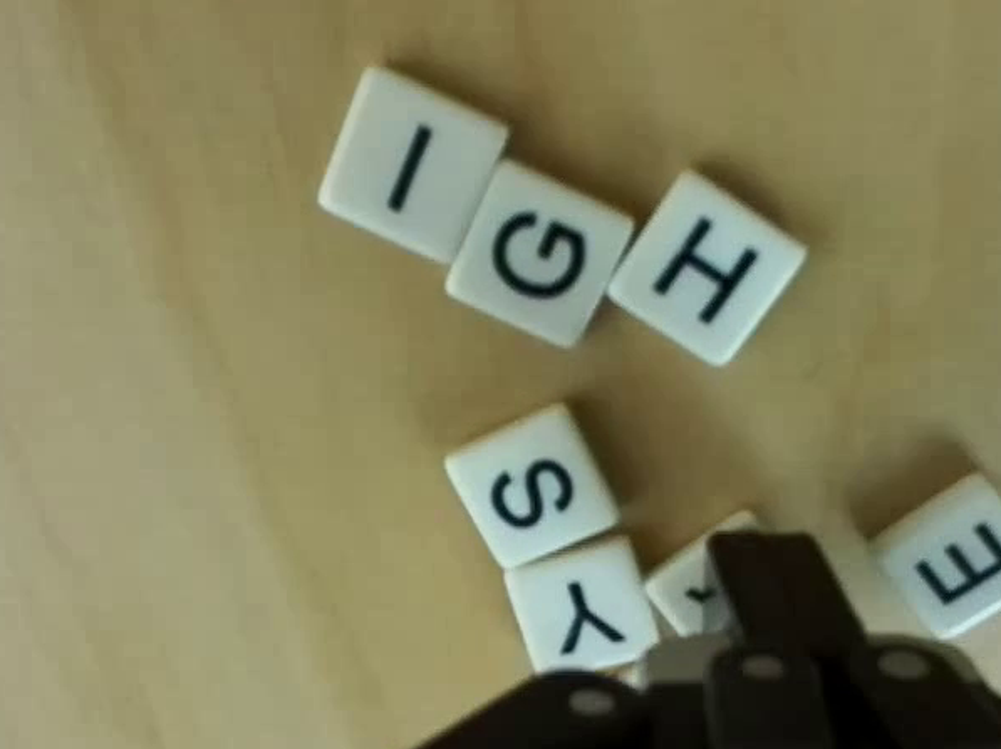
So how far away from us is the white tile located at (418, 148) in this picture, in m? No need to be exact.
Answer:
0.15 metres or so.
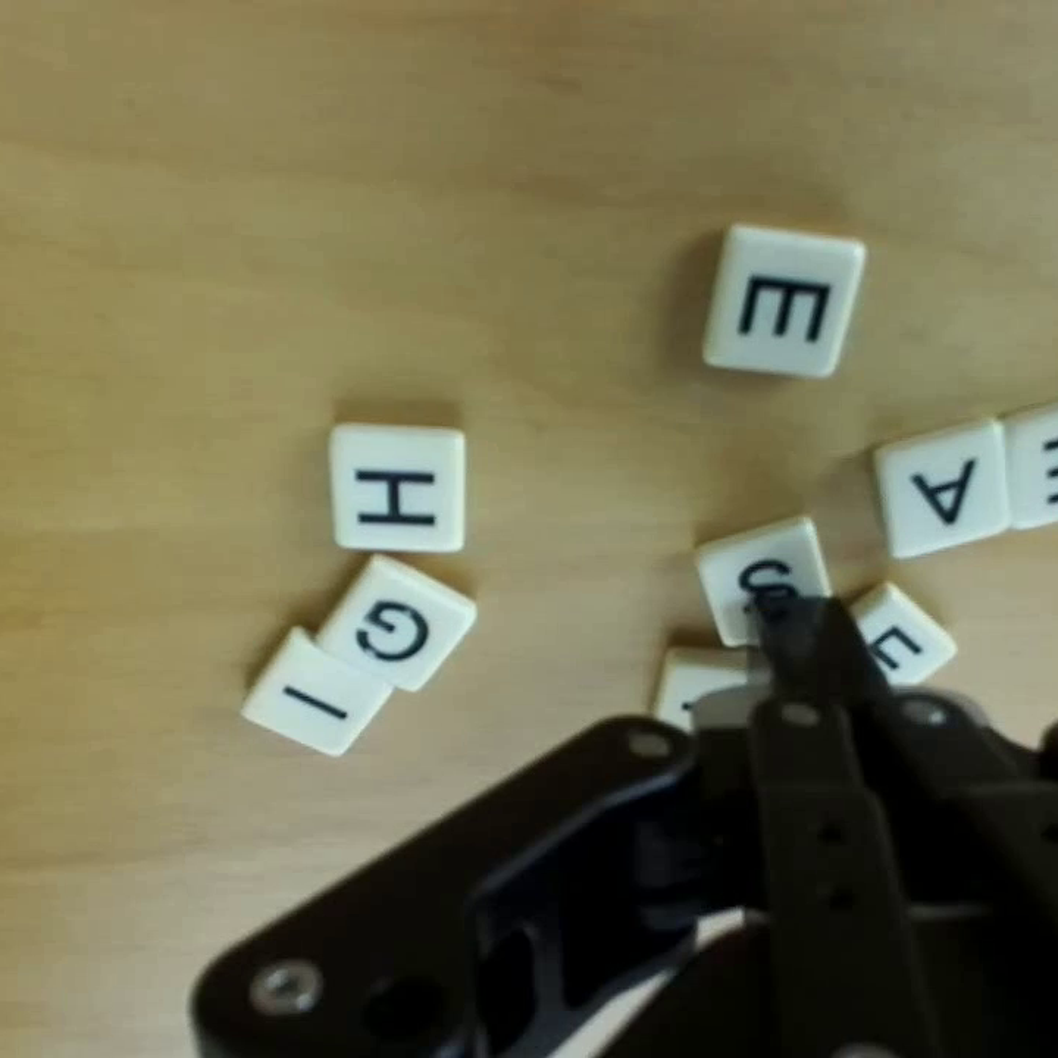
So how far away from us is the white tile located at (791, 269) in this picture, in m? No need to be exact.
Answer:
0.14 metres or so.
